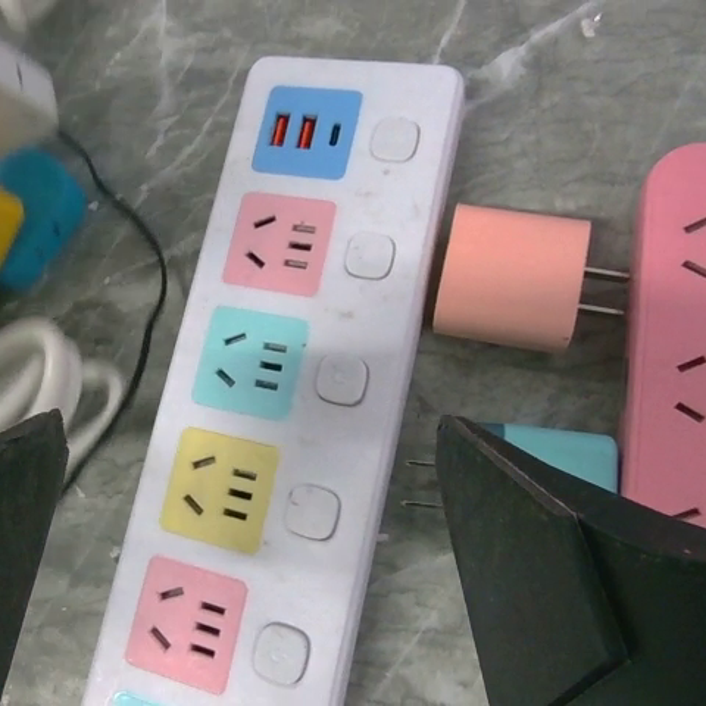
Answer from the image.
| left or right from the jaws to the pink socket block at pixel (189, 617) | Left |
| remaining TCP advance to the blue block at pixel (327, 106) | 12.7 cm |
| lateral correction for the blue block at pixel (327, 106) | Right |
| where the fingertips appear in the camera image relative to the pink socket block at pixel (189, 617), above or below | Above |
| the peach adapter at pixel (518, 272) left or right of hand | Right |
